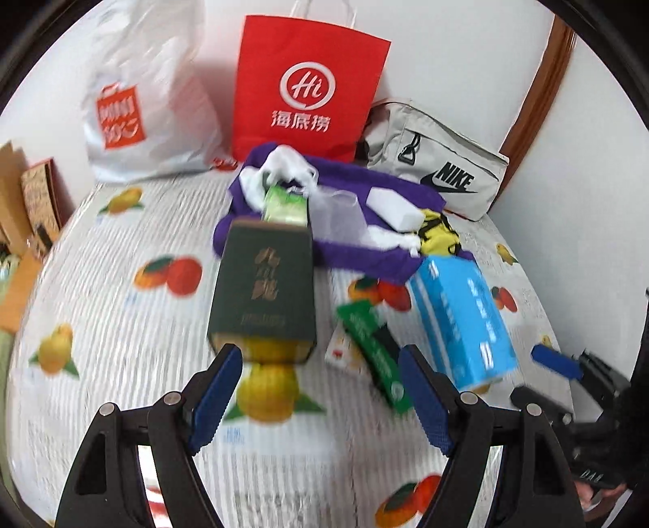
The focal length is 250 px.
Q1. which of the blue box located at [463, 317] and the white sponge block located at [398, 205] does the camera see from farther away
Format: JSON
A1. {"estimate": "white sponge block"}

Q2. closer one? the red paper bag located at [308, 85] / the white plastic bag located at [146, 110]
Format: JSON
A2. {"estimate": "white plastic bag"}

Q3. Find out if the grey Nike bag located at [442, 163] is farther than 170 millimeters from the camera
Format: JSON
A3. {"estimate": true}

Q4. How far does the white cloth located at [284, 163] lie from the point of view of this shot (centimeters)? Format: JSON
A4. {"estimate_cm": 32.0}

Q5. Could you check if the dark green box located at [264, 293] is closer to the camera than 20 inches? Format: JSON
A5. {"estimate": true}

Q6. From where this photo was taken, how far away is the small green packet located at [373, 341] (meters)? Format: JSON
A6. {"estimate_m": 0.237}

